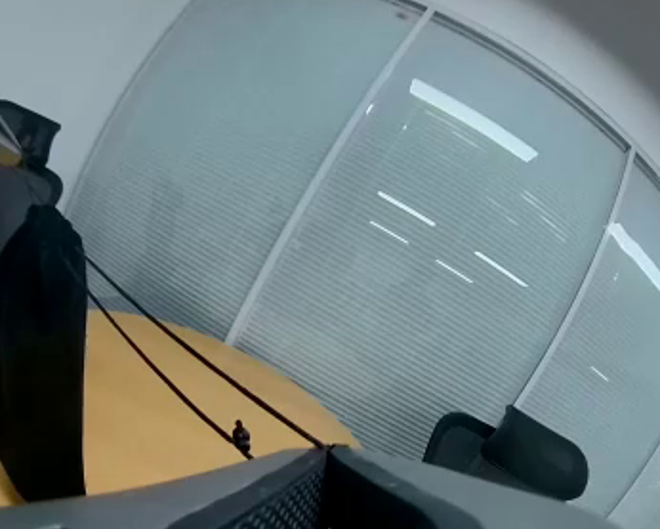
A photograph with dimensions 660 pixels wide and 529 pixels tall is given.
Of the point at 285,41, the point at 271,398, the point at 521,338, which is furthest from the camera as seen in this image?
the point at 285,41

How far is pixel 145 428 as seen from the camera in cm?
40.9

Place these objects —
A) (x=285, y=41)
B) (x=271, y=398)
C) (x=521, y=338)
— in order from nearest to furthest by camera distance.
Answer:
1. (x=271, y=398)
2. (x=521, y=338)
3. (x=285, y=41)

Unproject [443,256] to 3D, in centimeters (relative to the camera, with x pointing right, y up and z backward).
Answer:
(39.3, 3.2, -96.2)

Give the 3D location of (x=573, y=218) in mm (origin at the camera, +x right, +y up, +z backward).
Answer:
(935, 205, -920)

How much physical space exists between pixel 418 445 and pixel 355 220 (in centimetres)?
87.2

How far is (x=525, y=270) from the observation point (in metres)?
0.93

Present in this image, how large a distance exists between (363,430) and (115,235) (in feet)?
4.22

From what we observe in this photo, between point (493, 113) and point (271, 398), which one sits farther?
point (493, 113)

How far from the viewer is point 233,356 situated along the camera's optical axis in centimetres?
90.3

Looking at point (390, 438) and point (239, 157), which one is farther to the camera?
point (239, 157)

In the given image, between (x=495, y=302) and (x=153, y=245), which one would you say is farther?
(x=153, y=245)

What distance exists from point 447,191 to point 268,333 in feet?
2.68

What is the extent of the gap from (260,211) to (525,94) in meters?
1.15

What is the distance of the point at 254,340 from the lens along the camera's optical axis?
1.01m

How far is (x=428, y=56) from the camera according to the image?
1011mm

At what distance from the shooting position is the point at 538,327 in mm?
910

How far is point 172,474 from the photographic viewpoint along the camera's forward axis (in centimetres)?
35.0

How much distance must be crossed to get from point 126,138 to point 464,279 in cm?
149.4

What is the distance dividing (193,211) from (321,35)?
2.878ft

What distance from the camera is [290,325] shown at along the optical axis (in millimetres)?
999

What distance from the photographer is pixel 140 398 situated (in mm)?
474

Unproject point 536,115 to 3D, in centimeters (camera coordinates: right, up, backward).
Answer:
(81.4, 62.0, -95.7)
